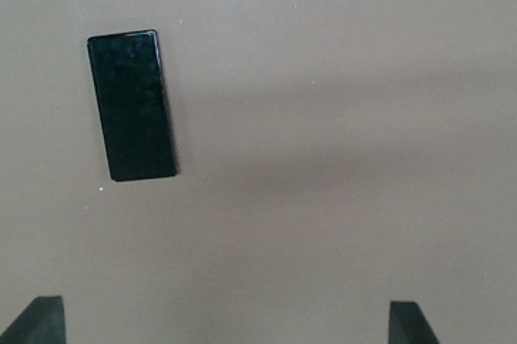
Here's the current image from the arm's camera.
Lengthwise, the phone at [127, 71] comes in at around 15.4 centimetres.
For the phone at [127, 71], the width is 7.3 centimetres.
